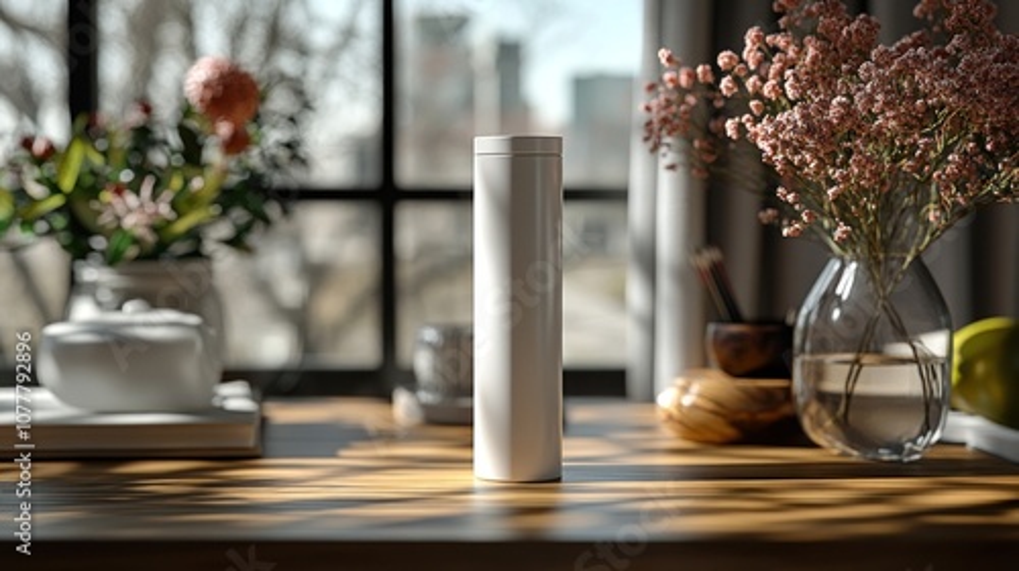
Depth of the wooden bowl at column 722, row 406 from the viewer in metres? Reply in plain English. Maybe 1.78 m.
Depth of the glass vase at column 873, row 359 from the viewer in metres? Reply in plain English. Maybe 1.68 m.
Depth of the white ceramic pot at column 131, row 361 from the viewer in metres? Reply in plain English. Maybe 1.77 m.
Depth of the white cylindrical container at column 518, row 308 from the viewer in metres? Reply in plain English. Maybe 1.61 m.
